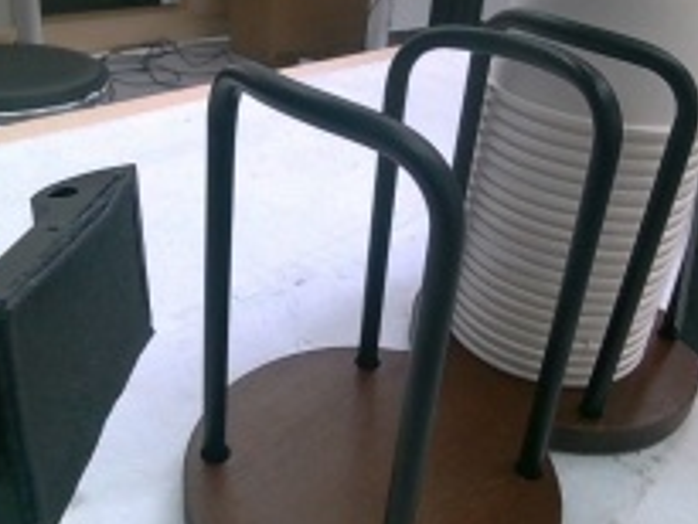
What is the distance between the camera and the holder at <393, 512>?

16.1 centimeters

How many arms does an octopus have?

Eight arms

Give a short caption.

Cup holders on a white table

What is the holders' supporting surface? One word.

Table

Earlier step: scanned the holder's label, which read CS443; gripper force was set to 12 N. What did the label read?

The label read CS443.

How far is the holder at <393, 512> away from the surface at <185, 273>?

18.2 centimeters

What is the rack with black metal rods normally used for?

It is used to keep a stack of cups upright and tidy.

